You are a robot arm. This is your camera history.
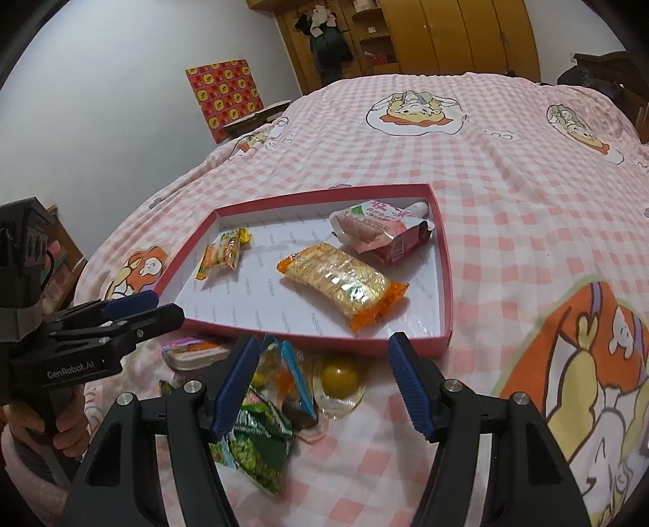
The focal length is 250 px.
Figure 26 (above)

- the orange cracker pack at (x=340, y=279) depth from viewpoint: 183 millimeters
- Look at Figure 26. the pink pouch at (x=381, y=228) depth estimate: 183 millimeters
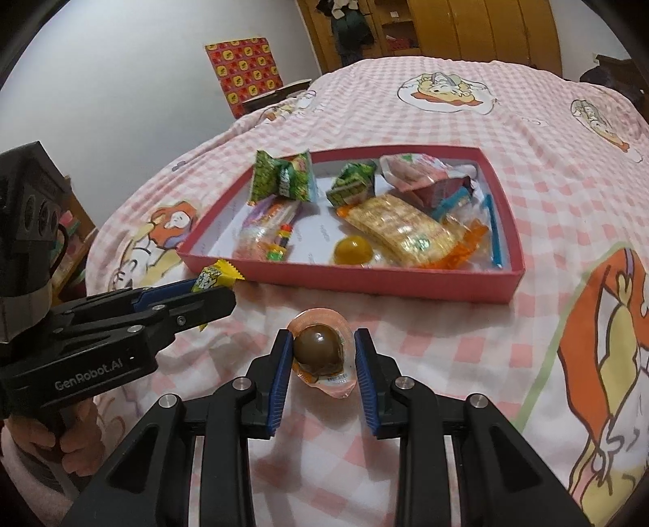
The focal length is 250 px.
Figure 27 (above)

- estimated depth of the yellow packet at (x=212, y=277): 140 millimeters
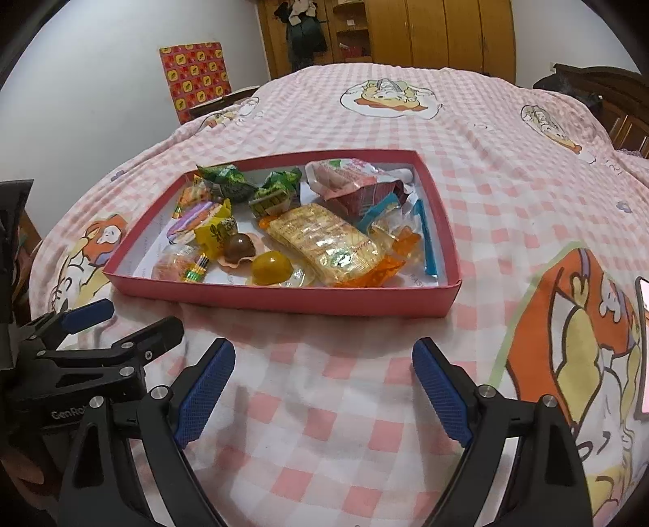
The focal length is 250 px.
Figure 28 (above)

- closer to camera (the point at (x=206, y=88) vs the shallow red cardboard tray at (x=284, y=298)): the shallow red cardboard tray at (x=284, y=298)
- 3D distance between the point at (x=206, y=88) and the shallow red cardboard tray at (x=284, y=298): 2602 millimeters
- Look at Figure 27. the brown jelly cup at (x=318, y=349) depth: 109 millimeters
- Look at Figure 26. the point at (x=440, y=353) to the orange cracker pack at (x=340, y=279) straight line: 88 millimeters
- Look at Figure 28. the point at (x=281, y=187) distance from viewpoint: 183 millimeters
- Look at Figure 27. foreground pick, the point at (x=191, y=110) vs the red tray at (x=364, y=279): the red tray at (x=364, y=279)
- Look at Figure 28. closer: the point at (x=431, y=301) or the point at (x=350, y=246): the point at (x=431, y=301)
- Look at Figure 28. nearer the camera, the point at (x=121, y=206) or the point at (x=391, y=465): the point at (x=391, y=465)
